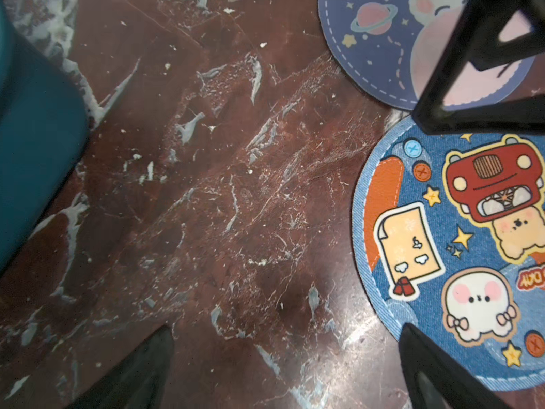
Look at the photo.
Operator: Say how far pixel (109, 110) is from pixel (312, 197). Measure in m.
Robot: roughly 0.160 m
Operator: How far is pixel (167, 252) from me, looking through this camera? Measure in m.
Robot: roughly 0.157 m
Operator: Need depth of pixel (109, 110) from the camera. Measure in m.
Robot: roughly 0.175 m
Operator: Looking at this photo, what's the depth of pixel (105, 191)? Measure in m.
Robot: roughly 0.165 m
